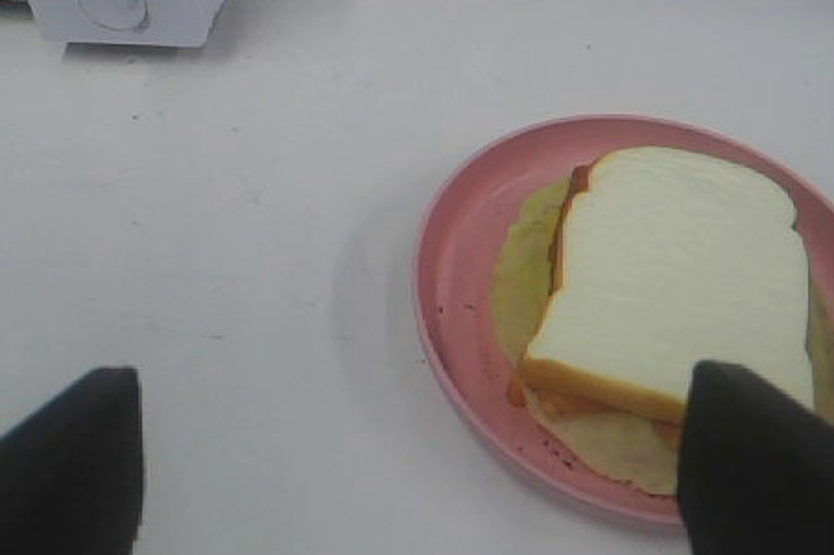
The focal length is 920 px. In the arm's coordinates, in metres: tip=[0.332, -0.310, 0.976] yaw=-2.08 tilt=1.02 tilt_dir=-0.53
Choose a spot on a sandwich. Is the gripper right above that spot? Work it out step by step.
Sandwich: at (672, 271)
Where the gripper would land: below the picture
Gap right in the picture ≈ 0.117 m
Gap up in the picture ≈ 0.154 m
Picture right, in the arm's axes = (cos(yaw), sin(yaw)) = (cos(-2.08), sin(-2.08)) = (-0.487, -0.873)
Picture up, in the arm's axes = (-sin(yaw), cos(yaw)) = (0.873, -0.487)
Move = gap right · picture right + gap up · picture up = 0.117 · (-0.487, -0.873) + 0.154 · (0.873, -0.487) = (0.077, -0.177) m
Goal = tip + move = (0.332, -0.310) + (0.077, -0.177) = (0.409, -0.487) m
Length of the move = √(0.077² + (-0.177)²) = 0.193 m
Lined up (within 0.02 m)? 0.193 ≥ 0.02, so no
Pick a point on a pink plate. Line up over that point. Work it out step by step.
Pink plate: at (460, 247)
Where the gripper would land: below the picture
Gap right in the picture ≈ 0.036 m
Gap up in the picture ≈ 0.196 m
Picture right, in the arm's axes = (cos(yaw), sin(yaw)) = (cos(-2.08), sin(-2.08)) = (-0.487, -0.873)
Picture up, in the arm's axes = (-sin(yaw), cos(yaw)) = (0.873, -0.487)
Move = gap right · picture right + gap up · picture up = 0.036 · (-0.487, -0.873) + 0.196 · (0.873, -0.487) = (0.154, -0.127) m
Goal = tip + move = (0.332, -0.310) + (0.154, -0.127) = (0.486, -0.437) m
Length of the move = √(0.154² + (-0.127)²) = 0.200 m
Already lined up (within 0.02 m)? 0.200 ≥ 0.02, so no
